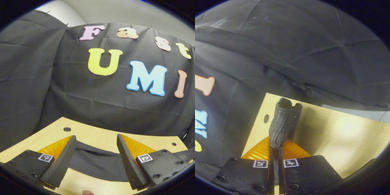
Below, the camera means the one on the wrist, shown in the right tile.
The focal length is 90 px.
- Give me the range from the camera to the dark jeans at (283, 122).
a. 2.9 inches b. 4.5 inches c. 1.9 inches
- b.
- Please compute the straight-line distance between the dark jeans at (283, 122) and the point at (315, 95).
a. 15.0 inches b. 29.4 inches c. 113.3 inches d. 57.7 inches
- b.
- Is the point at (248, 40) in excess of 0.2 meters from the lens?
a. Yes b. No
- a.
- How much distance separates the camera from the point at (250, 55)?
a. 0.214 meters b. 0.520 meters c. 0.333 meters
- b.
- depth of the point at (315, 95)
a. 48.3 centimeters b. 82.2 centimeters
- b.
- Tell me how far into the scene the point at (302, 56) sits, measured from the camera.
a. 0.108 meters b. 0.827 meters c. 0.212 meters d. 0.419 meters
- d.
